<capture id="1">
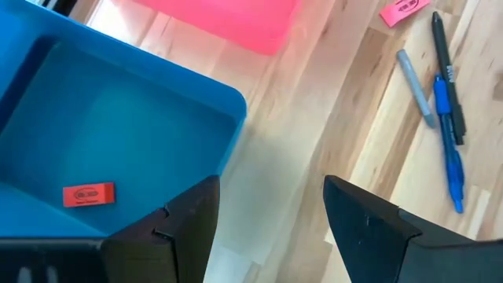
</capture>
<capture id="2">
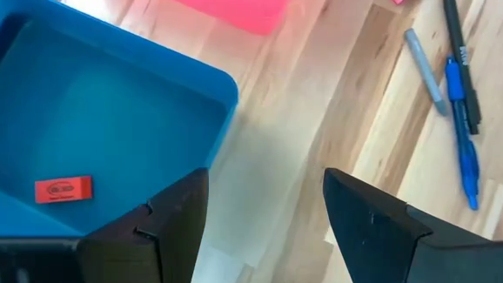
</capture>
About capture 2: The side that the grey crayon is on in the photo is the right.
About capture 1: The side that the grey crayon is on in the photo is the right.
